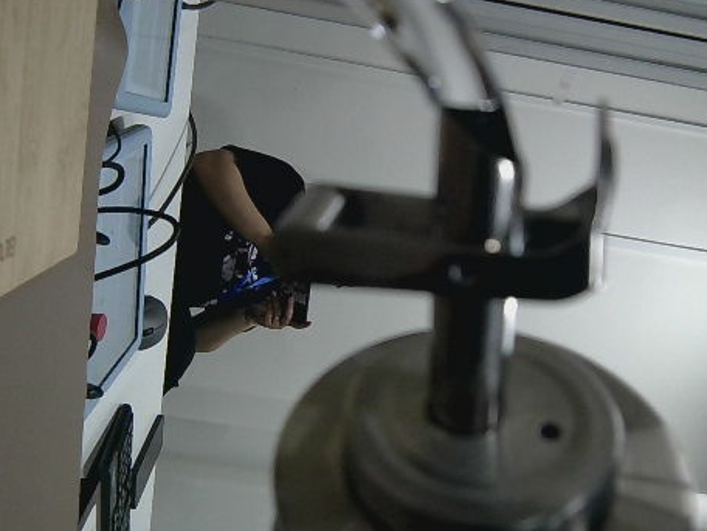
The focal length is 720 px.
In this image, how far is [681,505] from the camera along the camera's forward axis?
179 mm

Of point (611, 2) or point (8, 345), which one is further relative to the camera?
point (611, 2)

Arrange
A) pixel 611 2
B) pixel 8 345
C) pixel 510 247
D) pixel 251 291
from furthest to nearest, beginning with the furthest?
pixel 251 291
pixel 611 2
pixel 8 345
pixel 510 247

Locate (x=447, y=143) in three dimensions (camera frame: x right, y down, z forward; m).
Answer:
(0.022, -0.029, 0.168)

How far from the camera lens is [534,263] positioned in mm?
168

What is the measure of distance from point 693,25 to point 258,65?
1.97 meters

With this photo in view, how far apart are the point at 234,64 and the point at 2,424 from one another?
201.2cm

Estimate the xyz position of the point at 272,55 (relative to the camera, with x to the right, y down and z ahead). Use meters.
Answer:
(-0.257, -0.666, 2.269)

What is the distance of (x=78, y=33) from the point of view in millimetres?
388

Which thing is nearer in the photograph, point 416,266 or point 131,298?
point 416,266

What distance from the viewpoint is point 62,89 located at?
38.3 cm

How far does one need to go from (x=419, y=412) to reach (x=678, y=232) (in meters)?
2.41

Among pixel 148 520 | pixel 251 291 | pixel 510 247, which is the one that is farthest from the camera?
pixel 251 291

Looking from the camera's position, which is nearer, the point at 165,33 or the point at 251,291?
the point at 165,33

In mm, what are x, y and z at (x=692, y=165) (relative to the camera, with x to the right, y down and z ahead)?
(1100, -325, 2278)

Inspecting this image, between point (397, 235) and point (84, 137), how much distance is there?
11.84 inches

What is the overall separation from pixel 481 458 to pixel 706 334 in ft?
8.39

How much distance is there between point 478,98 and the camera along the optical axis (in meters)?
0.17

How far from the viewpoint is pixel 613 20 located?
445 mm

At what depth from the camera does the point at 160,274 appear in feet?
3.73

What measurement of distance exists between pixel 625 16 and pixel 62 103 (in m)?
0.34

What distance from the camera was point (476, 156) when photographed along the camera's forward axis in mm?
166

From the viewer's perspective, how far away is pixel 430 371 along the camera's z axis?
0.610 feet
